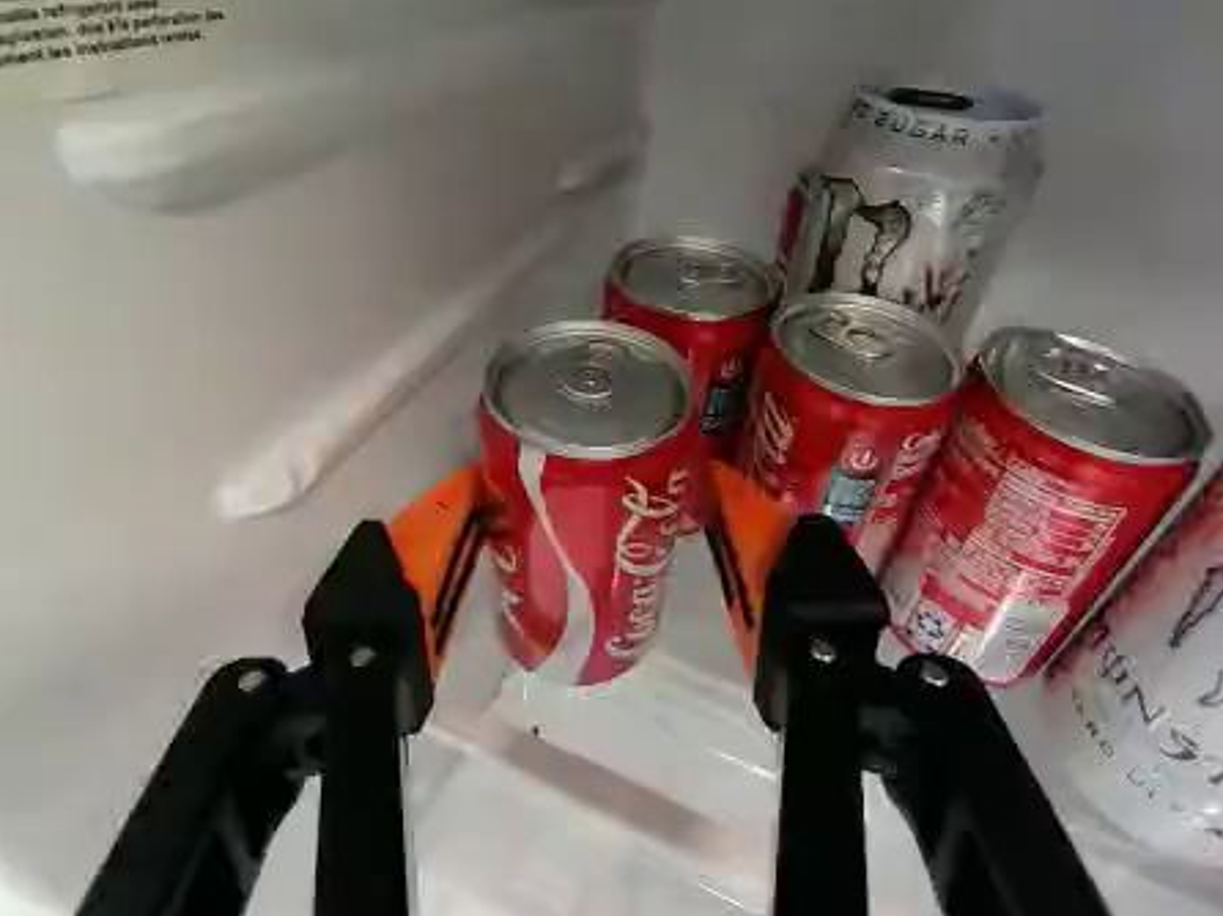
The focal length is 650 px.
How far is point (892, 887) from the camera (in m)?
0.169
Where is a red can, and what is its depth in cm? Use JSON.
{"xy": [588, 508], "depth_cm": 15.5}
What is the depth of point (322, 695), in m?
0.117
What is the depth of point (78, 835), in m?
0.144
